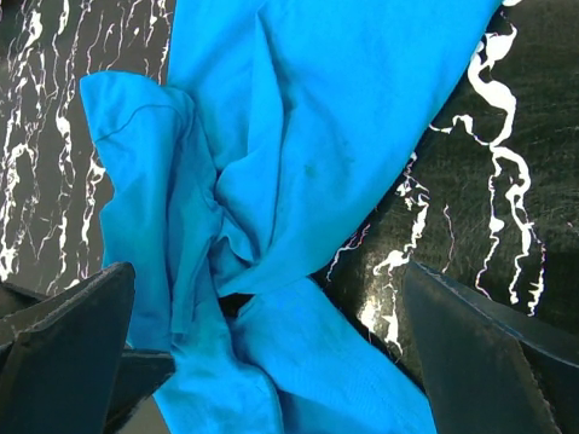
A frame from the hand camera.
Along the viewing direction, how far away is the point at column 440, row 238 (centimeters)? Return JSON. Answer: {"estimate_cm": 26.3}
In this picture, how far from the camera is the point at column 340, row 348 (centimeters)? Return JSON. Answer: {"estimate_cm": 27.8}
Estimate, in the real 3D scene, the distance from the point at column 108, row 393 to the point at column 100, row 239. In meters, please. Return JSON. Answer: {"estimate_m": 0.305}
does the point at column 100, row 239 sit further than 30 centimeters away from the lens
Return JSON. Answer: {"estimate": true}
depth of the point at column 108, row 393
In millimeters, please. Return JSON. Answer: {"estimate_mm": 127}
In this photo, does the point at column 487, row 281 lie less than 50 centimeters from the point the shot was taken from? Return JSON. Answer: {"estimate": true}
